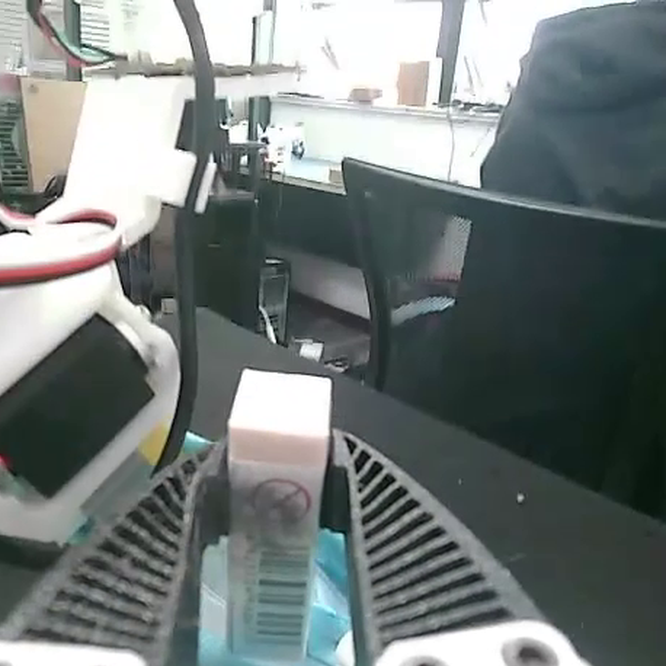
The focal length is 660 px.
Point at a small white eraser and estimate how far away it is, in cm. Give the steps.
Position in the image: (271, 495)
Opposite edges: (231, 513), (317, 518)
Size in the image = sqrt((317 - 231)**2 + (518 - 513)**2) = 86 px
Actual size ~ 1.6 cm
Distance = focal length * actual size / size in the image = 660 * 1.6 / 86 = 12.3 cm
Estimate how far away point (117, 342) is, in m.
0.14
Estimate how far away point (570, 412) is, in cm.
70.0
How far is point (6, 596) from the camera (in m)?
0.33
